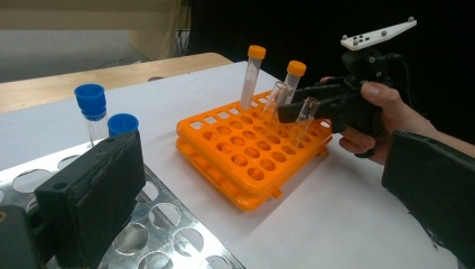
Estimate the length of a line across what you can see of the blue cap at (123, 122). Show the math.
Real span ≈ 1.6 cm
Endpoints: (108, 126), (136, 119)
Span in pixels = sqrt((136 - 108)^2 + (126 - 119)^2) = 29 px
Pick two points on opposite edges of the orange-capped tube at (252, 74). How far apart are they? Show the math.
Real span ≈ 8.4 cm
Endpoints: (247, 109), (257, 46)
Span in pixels = sqrt((257 - 247)^2 + (109 - 46)^2) = 64 px
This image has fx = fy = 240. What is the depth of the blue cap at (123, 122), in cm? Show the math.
Distance = focal length * real span / span in pixels = 240 * 1.6 / 29 = 13.2 cm
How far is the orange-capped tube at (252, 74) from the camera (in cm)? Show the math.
Distance = focal length * real span / span in pixels = 240 * 8.4 / 64 = 31.5 cm
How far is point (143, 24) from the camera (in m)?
1.611
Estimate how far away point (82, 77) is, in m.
0.413
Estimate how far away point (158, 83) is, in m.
0.428
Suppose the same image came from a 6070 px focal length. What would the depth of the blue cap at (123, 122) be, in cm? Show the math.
Distance = focal length * real span / span in pixels = 6070 * 1.6 / 29 = 334.9 cm
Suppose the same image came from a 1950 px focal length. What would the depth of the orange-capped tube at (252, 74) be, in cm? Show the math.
Distance = focal length * real span / span in pixels = 1950 * 8.4 / 64 = 255.9 cm
